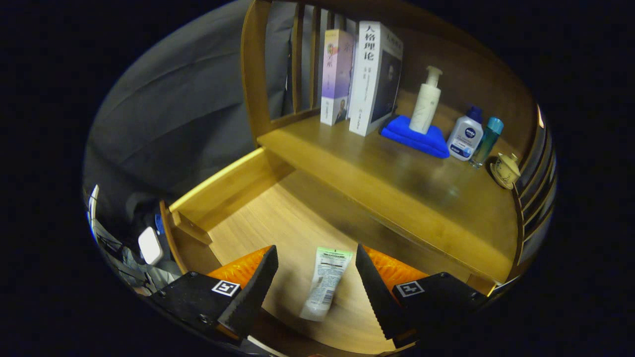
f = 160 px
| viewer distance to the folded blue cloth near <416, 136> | 25.1 cm |
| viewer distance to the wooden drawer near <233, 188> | 25.3 cm |
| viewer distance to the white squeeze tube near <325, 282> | 19.6 cm |
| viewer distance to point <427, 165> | 22.4 cm |
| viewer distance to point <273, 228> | 25.9 cm |
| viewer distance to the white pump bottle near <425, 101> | 22.2 cm |
